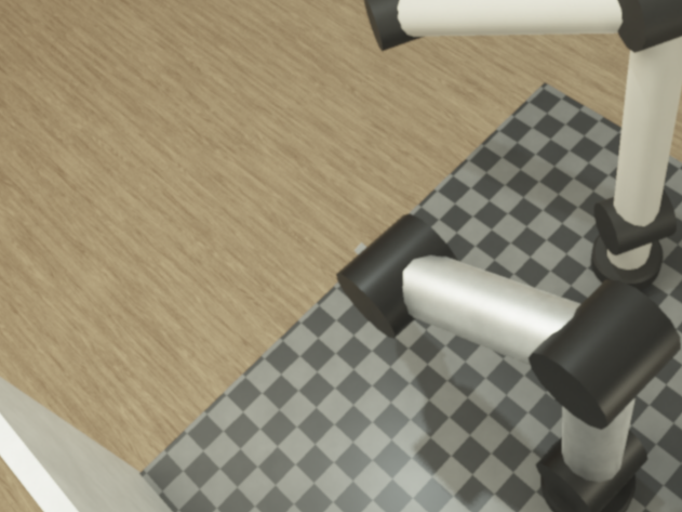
From the viewpoint of this photo, the spot at 1,482 is 2.22 m away.
Between the spot at 374,41 and the spot at 536,489, the one that comes first in depth is the spot at 536,489.
Depth-wise, the spot at 312,225 exceeds the spot at 448,343 by 1.21 m.
